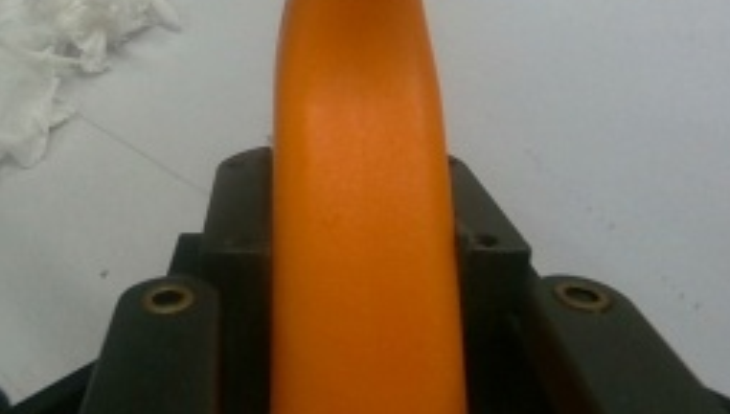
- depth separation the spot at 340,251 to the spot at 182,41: 21.4 cm
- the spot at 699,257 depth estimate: 22.4 cm
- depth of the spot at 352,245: 7.8 cm
